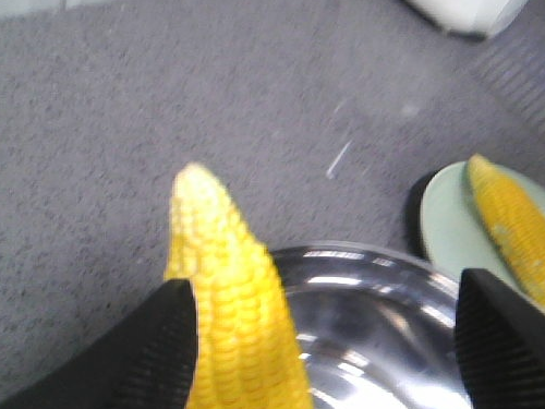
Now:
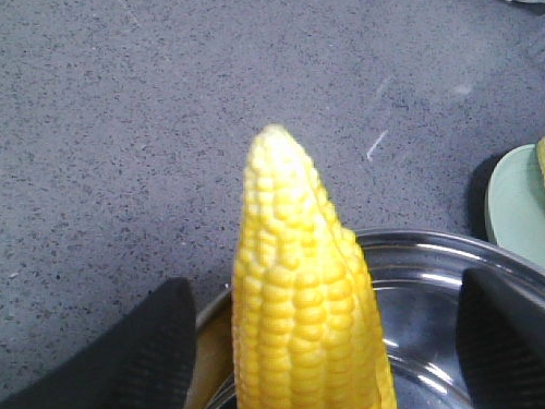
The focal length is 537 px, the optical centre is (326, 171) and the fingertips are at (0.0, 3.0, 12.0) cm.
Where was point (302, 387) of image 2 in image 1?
[220, 369]
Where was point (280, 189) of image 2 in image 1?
[198, 213]
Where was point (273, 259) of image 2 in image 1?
[193, 268]
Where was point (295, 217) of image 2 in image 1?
[211, 235]
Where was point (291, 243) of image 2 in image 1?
[207, 256]
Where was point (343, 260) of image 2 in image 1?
[252, 267]
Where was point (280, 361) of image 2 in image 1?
[201, 348]
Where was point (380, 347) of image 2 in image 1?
[289, 336]
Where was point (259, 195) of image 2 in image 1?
[181, 219]
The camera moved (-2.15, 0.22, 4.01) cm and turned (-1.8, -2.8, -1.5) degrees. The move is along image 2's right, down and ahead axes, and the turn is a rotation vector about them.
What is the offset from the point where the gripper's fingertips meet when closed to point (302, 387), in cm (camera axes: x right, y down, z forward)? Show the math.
Match in image 1: (220, 369)
Lens distortion: small
With the camera's turn undone = (220, 369) rotated by (1.8, 2.8, 1.5) degrees = (243, 346)
Disparity in x = 243 − 302 = -59 px
Pixels from centre = 243 − 326 = -83 px
Depth = (focal length × move right − pixels from centre × move ahead) ÷ disparity = (537 × (-2.15) − (-83) × 4.01) ÷ (-59) = (-1154.55 − (-332.83)) ÷ (-59) = -821.72 ÷ (-59) = 13.9 cm
Right of the camera = (x − centre x) × depth ÷ focal length = (302 − 326) × 13.9 ÷ 537 = -0.6 cm
Down from the camera = (y − centre y) × depth ÷ focal length = (387 − 171) × 13.9 ÷ 537 = 5.6 cm
Offset = (right, down, depth) − fingertips = (-0.6, 5.6, 13.9) − (0.0, 3.0, 12.0) = (-0.6, 2.6, 1.9) cm
Would closing now pinch that exact spot? no
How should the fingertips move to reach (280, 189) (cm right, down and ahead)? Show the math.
Match in image 1: (198, 213)
Lens distortion: small
With the camera's turn undone = (198, 213) rotated by (1.8, 2.8, 1.5) degrees = (225, 193)
Disparity in x = 225 − 280 = -55 px
Pixels from centre = 225 − 326 = -101 px
Depth = (focal length × move right − pixels from centre × move ahead) ÷ disparity = (537 × (-2.15) − (-101) × 4.01) ÷ (-55) = (-1154.55 − (-405.01)) ÷ (-55) = -749.54 ÷ (-55) = 13.6 cm
Right of the camera = (x − centre x) × depth ÷ focal length = (280 − 326) × 13.6 ÷ 537 = -1.2 cm
Down from the camera = (y − centre y) × depth ÷ focal length = (189 − 171) × 13.6 ÷ 537 = 0.5 cm
Offset = (right, down, depth) − fingertips = (-1.2, 0.5, 13.6) − (0.0, 3.0, 12.0) = (-1.2, -2.5, 1.6) cm
Would closing now pinch that exact spot? no
